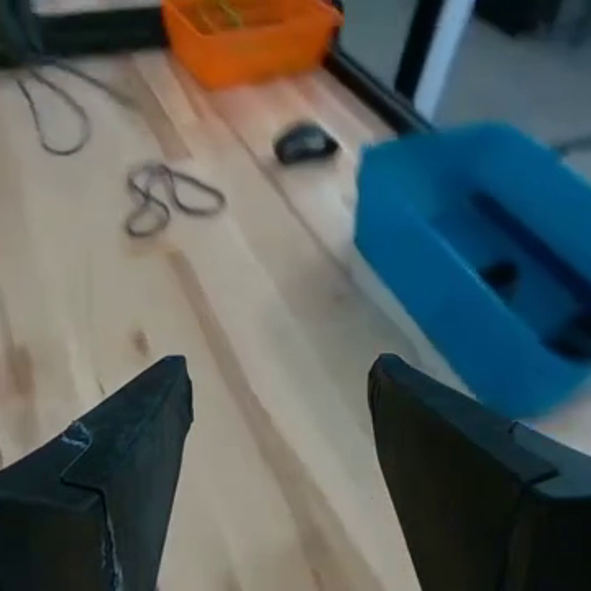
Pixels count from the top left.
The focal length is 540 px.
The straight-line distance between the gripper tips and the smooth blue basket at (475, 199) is 0.349 metres.
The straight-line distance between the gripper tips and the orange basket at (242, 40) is 0.445 metres.
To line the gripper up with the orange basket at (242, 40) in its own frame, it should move 0.007 metres to the left and 0.098 metres up.
